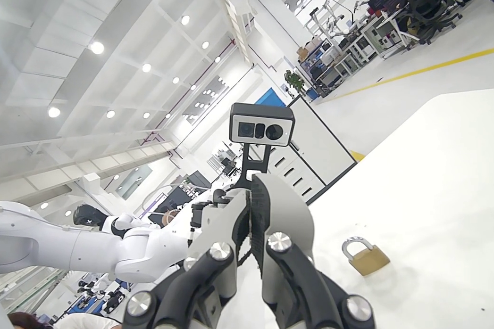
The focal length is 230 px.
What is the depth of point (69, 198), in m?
4.646
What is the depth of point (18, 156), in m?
3.618
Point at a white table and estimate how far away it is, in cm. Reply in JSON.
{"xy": [453, 178], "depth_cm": 31.3}
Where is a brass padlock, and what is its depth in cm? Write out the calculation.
Position in the image: (365, 256)
Edges: (352, 266), (374, 244)
Size in the image = √((374 - 352)² + (266 - 244)²) = 31 px
Actual size ≈ 4.4 cm
Distance = focal length · actual size / size in the image = 230 · 4.4 / 31 = 32.6 cm
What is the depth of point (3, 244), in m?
0.366
